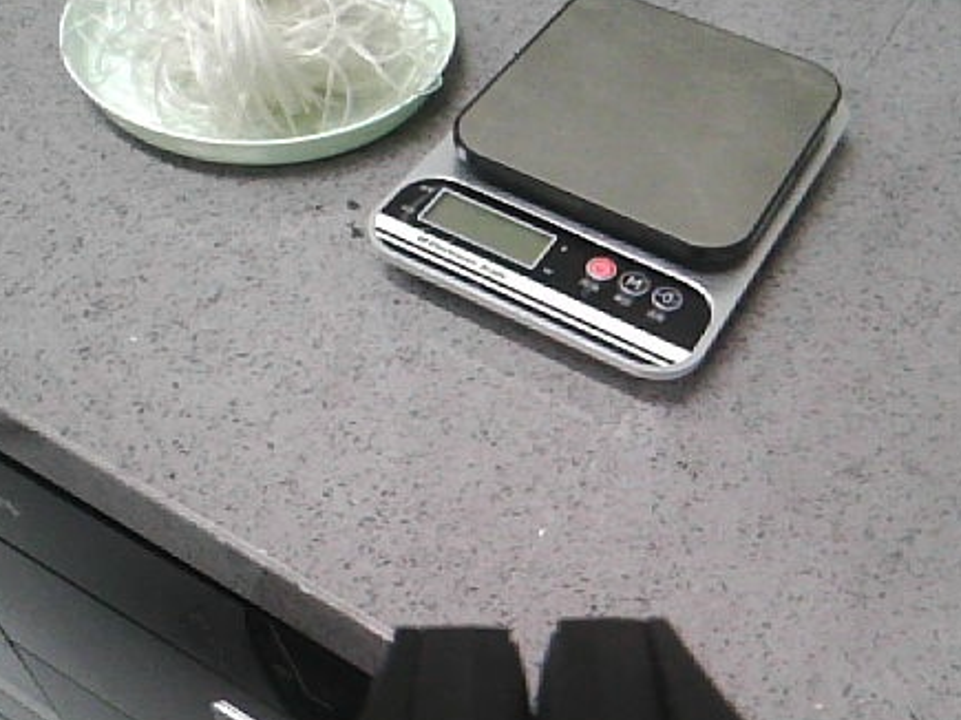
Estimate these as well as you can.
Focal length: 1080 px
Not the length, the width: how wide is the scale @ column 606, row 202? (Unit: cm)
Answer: 14.1 centimeters
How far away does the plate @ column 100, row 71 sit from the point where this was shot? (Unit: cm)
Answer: 49.8 centimeters
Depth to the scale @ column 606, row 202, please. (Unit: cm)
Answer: 43.6 centimeters
